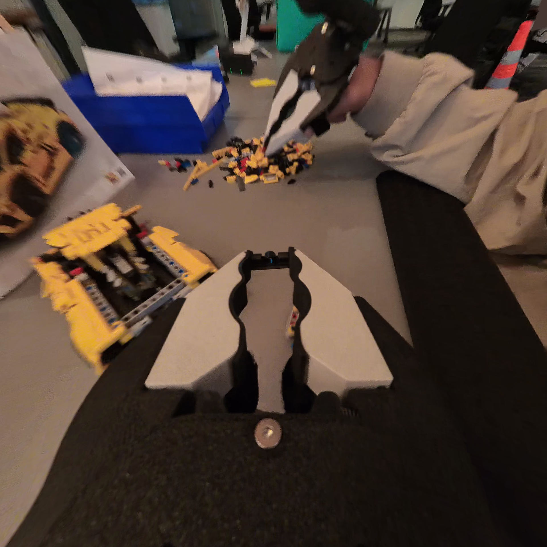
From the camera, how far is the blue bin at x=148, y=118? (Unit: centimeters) Roughly 41.0 centimeters
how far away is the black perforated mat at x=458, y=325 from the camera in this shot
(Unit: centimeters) Roughly 20.1 centimeters
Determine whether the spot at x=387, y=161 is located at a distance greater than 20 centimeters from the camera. Yes
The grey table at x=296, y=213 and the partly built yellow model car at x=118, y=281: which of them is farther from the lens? The grey table
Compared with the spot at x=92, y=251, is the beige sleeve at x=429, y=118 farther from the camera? Yes
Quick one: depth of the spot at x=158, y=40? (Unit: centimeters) Roughly 376.2 centimeters
